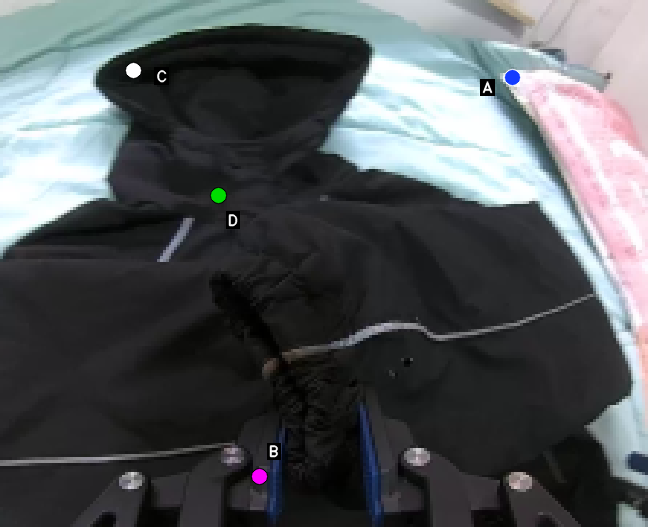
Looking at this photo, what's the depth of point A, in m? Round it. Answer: About 0.50 metres.
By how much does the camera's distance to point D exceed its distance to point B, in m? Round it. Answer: 0.18 metres more distance.
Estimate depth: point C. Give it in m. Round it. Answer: It's roughly 0.25 metres from the lens.
